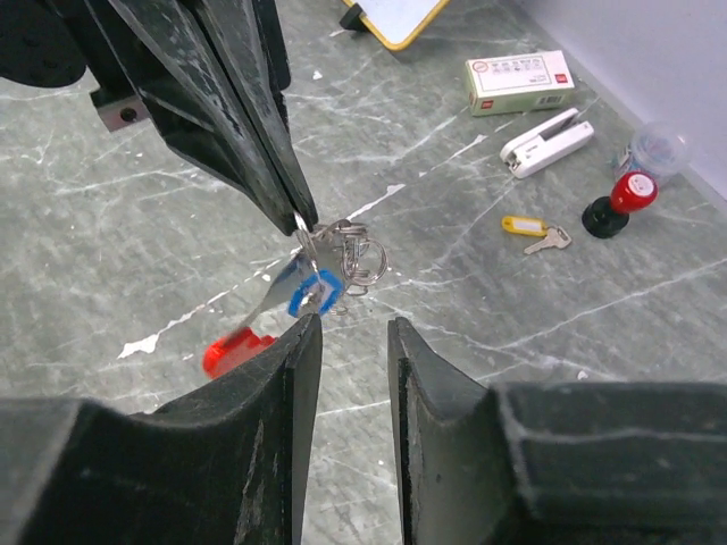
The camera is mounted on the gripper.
### left or right: which way must the yellow-tagged key at pixel (514,224) shift to be centred horizontally in the frame? Return JSON.
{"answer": "left"}

### Is the tan key at pixel (559,239) to the right of the parallel jaws? Return JSON.
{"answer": true}

### Would moving the gripper ahead by 4 inches leave its fingertips short of the tan key at pixel (559,239)? Return JSON.
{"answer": true}

### Will moving the gripper forward by 5 inches overshoot the yellow-tagged key at pixel (514,224) at the fingertips? Return JSON.
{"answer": false}

